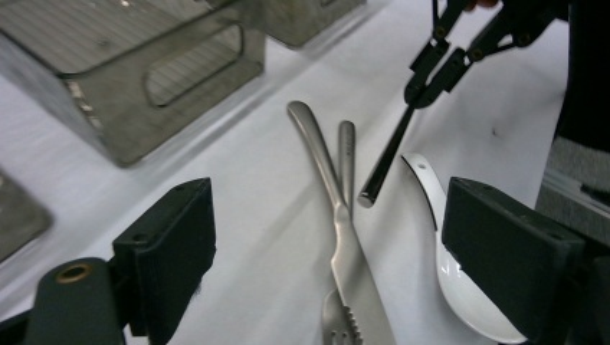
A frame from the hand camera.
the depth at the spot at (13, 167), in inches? 7.8
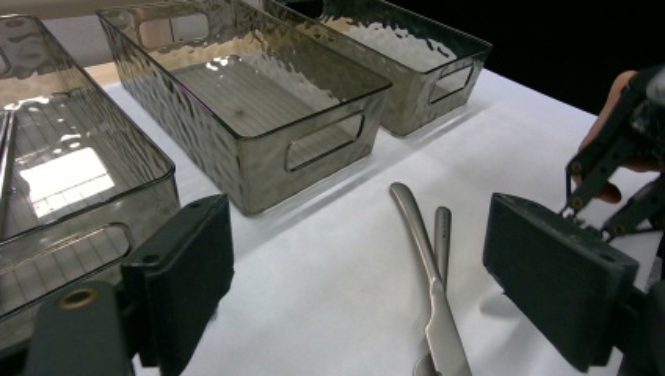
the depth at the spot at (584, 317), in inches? 2.5
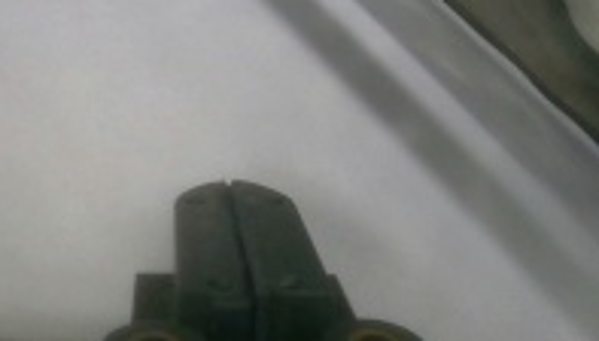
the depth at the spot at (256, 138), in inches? 4.7
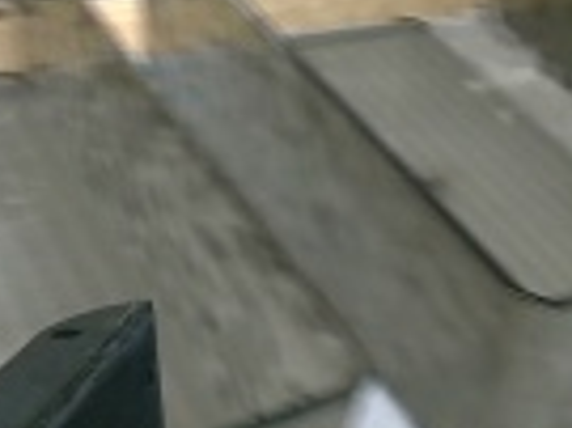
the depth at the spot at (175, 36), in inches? 14.9
